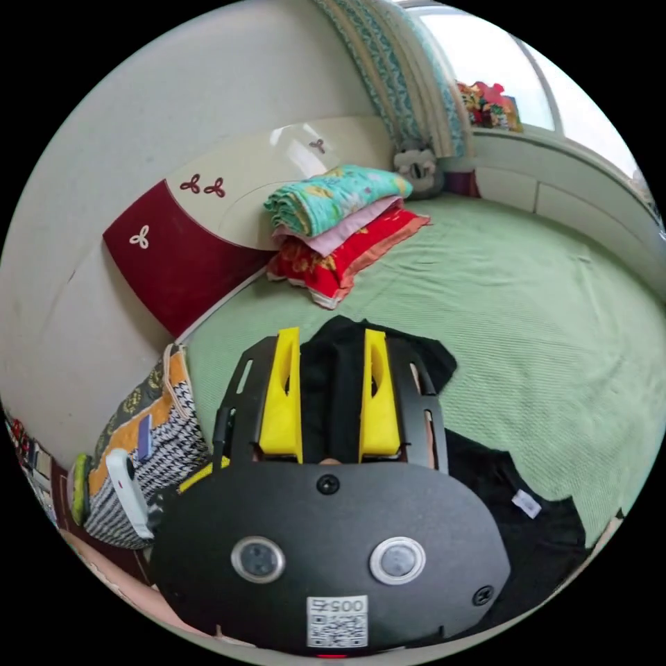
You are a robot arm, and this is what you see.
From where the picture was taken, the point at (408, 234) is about 655 mm away.
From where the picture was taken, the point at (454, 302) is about 398 mm away.
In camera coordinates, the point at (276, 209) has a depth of 595 mm.
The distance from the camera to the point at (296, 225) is 530 mm.
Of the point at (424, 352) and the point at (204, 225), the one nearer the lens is the point at (424, 352).
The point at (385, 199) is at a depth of 594 mm.
